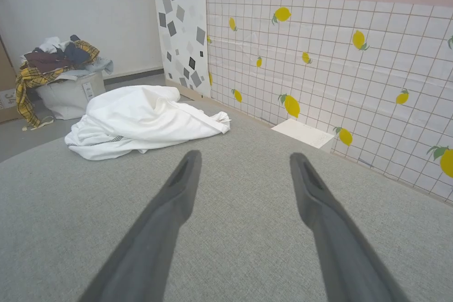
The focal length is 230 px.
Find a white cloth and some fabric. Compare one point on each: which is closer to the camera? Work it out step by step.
White cloth: pixel (136, 118), depth ≈ 37.8 cm
Fabric: pixel (47, 223), depth ≈ 27.7 cm
Depths: 27.7 < 37.8
Closer: fabric
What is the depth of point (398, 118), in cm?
73.2
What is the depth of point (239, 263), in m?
0.23
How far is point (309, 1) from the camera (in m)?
0.80
